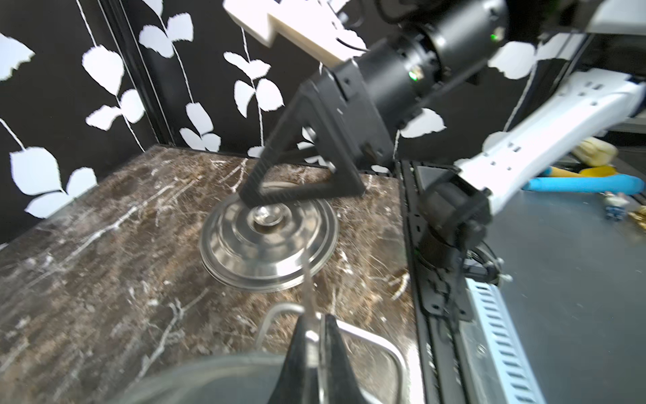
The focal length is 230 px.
Query: What is the distance between the camera and the surface at column 206, row 41, in m?
Result: 0.561 metres
Query: Tell me whether the surface at column 514, row 170 is closer to the camera than the surface at column 49, row 258.
Result: yes
Query: More than 0.19 metres between the camera and the surface at column 464, row 364?
Result: yes
Query: How far is the surface at column 369, row 101 from where the picture was taken, in m?
Result: 0.128 metres
Query: Compute the depth of the surface at column 139, row 370 in camera coordinates. Answer in m.
Result: 0.271 metres
